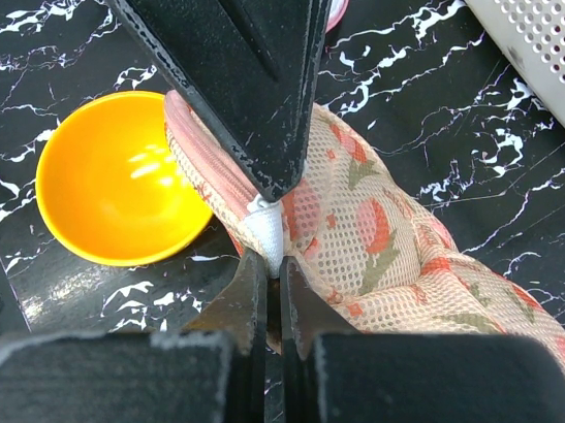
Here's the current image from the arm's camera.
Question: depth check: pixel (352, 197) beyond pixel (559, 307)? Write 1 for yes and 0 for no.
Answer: 0

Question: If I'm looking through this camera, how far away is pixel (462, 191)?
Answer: Roughly 31.5 cm

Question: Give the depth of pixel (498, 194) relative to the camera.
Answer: Roughly 31.6 cm

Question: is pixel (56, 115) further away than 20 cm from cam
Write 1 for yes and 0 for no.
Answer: 1

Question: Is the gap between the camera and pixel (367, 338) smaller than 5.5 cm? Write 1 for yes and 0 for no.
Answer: 1

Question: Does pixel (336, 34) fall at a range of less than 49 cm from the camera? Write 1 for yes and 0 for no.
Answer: 1

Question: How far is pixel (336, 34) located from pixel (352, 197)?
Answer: Roughly 21.9 cm

